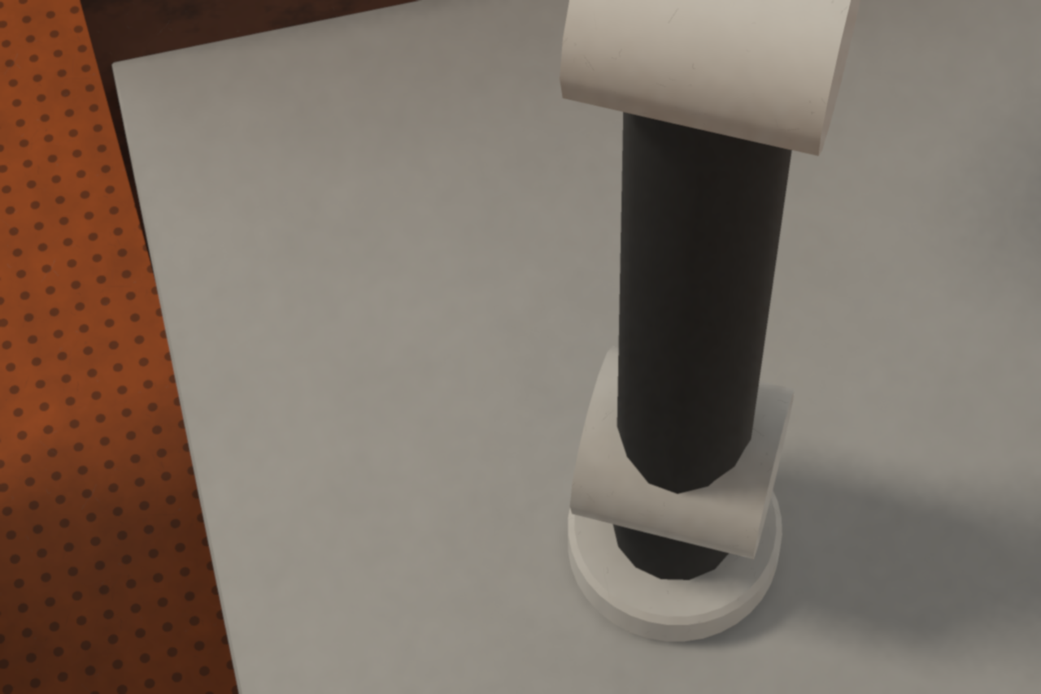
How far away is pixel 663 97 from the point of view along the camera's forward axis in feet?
3.50

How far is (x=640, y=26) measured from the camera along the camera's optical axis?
1.05 meters

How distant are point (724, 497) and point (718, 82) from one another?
0.47m

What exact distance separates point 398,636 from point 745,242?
0.51 m

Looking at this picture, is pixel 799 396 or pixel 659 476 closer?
pixel 659 476

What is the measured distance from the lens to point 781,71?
1042 millimetres

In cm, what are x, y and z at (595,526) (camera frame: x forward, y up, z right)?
(162.0, -11.2, 4.7)

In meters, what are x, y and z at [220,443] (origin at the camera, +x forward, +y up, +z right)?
(1.688, -0.063, -0.195)

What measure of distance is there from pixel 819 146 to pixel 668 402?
0.33m

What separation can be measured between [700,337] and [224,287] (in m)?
0.54

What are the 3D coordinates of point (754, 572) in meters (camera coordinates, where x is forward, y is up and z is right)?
(1.604, -0.140, 0.145)

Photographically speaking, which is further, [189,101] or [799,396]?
[189,101]

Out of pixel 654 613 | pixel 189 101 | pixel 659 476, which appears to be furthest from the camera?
pixel 189 101

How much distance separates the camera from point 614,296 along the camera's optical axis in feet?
5.70

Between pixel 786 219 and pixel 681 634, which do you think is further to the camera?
pixel 786 219

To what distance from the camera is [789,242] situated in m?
1.76

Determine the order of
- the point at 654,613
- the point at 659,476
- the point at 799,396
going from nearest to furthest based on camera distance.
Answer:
1. the point at 659,476
2. the point at 654,613
3. the point at 799,396

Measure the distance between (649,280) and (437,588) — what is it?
1.435ft

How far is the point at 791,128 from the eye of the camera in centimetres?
106.0

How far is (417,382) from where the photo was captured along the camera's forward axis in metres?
1.71

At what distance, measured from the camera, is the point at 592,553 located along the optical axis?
1.61 meters

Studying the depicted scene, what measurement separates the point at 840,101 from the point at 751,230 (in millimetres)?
630

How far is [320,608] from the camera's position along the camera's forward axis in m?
1.63
